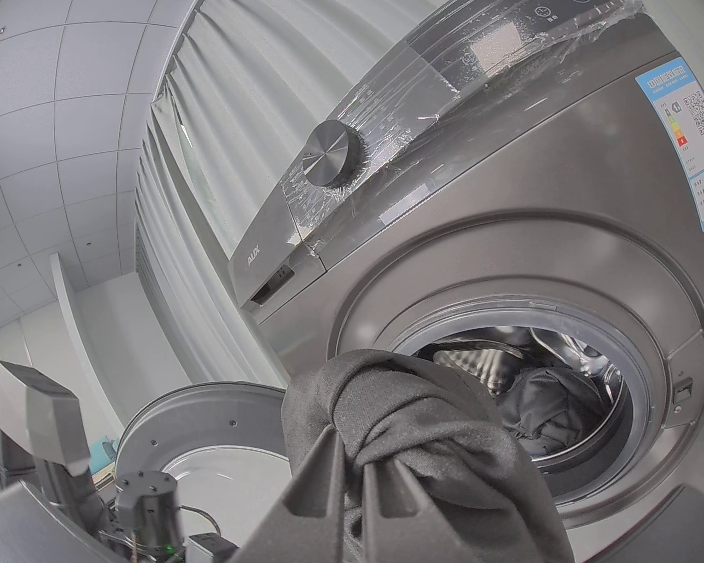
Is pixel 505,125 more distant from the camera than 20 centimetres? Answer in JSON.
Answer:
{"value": false}
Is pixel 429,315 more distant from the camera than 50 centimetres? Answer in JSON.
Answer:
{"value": false}
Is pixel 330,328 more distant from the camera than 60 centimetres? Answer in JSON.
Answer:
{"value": false}
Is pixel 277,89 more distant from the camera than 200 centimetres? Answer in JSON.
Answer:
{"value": false}
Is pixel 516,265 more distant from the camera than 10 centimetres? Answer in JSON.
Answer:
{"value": true}
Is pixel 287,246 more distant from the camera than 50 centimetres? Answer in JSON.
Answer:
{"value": false}
